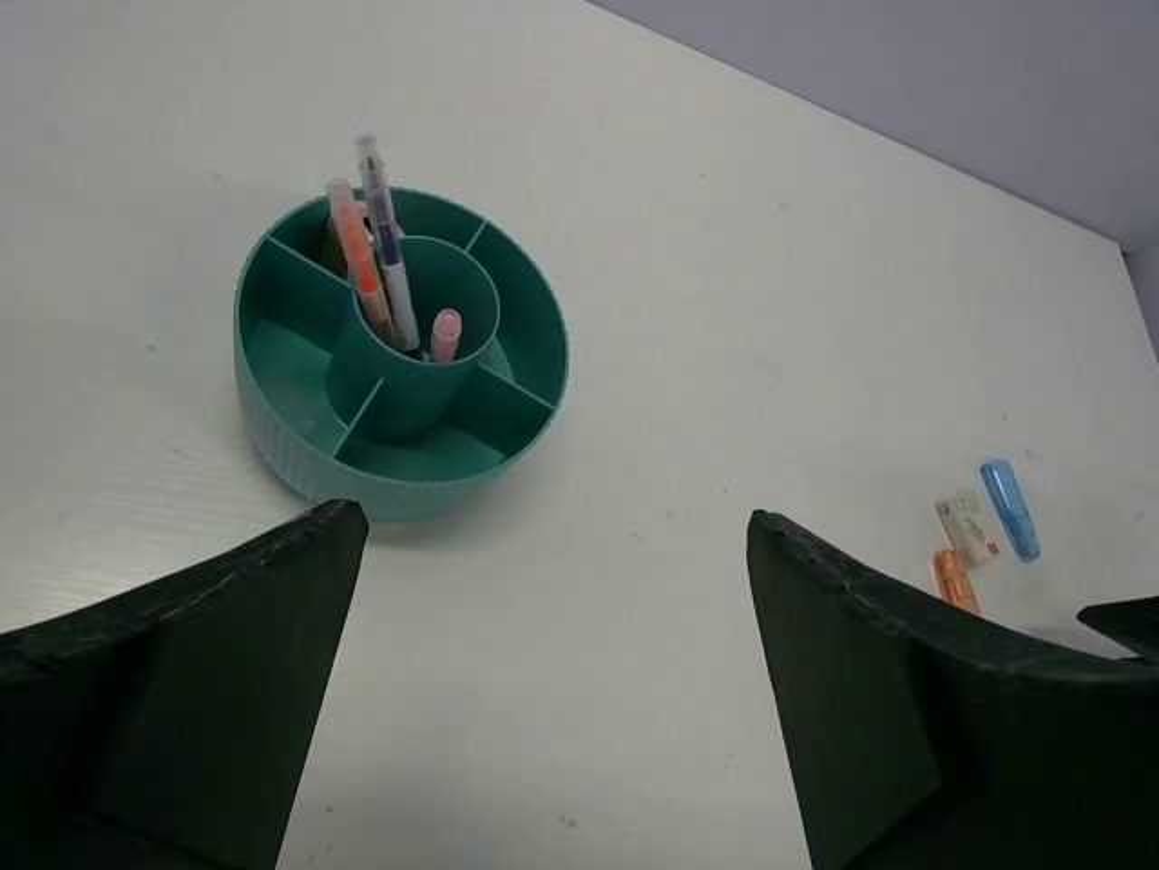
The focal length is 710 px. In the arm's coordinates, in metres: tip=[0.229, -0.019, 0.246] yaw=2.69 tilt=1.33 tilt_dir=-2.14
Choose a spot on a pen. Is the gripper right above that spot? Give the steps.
Pen: at (381, 207)
Going straight down, the gripper lands at: (366, 654)
Error right in the image ≈ -0.036 m (as if seen from straight overhead; perspective puts the point's pixel right of the landing spot)
Error up in the image ≈ 0.146 m
Image right, in the arm's axes = (cos(yaw), sin(yaw)) = (cos(2.69), sin(2.69)) = (-0.900, 0.436)
Image up, in the arm's axes = (-sin(yaw), cos(yaw)) = (-0.436, -0.900)
Move = error right × image right + error up × image up = -0.036 × (-0.900, 0.436) + 0.146 × (-0.436, -0.900) = (-0.031, -0.147) m
Target = tip + move = (0.229, -0.019) + (-0.031, -0.147) = (0.198, -0.166) m
Length of the move = √((-0.031)² + (-0.147)²) = 0.150 m
Lined up (within 0.02 m)? 0.150 ≥ 0.02, so no
